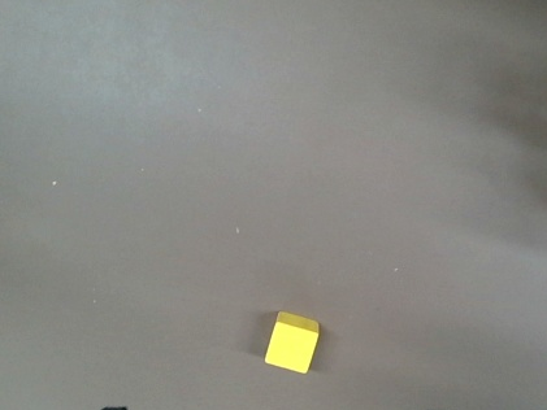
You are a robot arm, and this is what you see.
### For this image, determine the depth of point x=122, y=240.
About 60.9 centimetres

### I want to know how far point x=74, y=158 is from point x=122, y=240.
About 10.9 centimetres

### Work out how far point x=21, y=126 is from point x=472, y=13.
About 52.8 centimetres

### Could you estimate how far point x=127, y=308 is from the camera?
About 61.5 centimetres

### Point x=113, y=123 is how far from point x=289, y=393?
About 38.2 centimetres

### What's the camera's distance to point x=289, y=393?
About 60.3 centimetres

